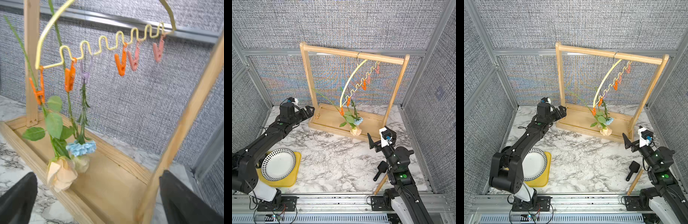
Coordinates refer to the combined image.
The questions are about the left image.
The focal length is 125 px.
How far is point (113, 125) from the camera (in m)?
0.620
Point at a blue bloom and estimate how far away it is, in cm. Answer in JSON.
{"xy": [80, 148], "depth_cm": 30.7}
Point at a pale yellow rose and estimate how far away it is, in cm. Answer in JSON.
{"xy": [82, 163], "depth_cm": 35.5}
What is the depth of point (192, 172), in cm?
53.6
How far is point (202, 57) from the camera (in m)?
0.430
